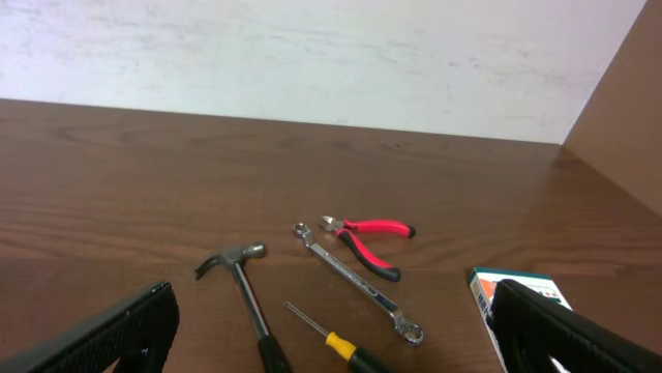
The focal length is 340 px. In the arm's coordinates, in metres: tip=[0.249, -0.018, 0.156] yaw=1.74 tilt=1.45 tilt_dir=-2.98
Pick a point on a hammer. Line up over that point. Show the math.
Hammer: at (233, 255)
Going straight down, the gripper lands: below the picture
Offset right in the picture ≈ -0.077 m
Offset up in the picture ≈ 0.169 m
Picture right, in the arm's axes = (cos(yaw), sin(yaw)) = (cos(1.74), sin(1.74)) = (-0.168, 0.986)
Picture up, in the arm's axes = (-sin(yaw), cos(yaw)) = (-0.986, -0.168)
Move = offset right · picture right + offset up · picture up = -0.077 · (-0.168, 0.986) + 0.169 · (-0.986, -0.168) = (-0.154, -0.104) m
New position = tip + move = (0.249, -0.018) + (-0.154, -0.104) = (0.095, -0.122) m
Length of the move = √((-0.154)² + (-0.104)²) = 0.186 m
Lined up already (within 0.02 m)? 0.186 ≥ 0.02, so no
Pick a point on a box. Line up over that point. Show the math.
Box: at (486, 276)
Going straight down, the gripper lands: below the picture
Offset right in the picture ≈ 0.161 m
Offset up in the picture ≈ 0.160 m
Picture right, in the arm's axes = (cos(yaw), sin(yaw)) = (cos(1.74), sin(1.74)) = (-0.168, 0.986)
Picture up, in the arm's axes = (-sin(yaw), cos(yaw)) = (-0.986, -0.168)
Move = offset right · picture right + offset up · picture up = 0.161 · (-0.168, 0.986) + 0.160 · (-0.986, -0.168) = (-0.185, 0.132) m
New position = tip + move = (0.249, -0.018) + (-0.185, 0.132) = (0.064, 0.114) m
Length of the move = √((-0.185)² + 0.132²) = 0.227 m
Lined up already (within 0.02 m)? 0.227 ≥ 0.02, so no
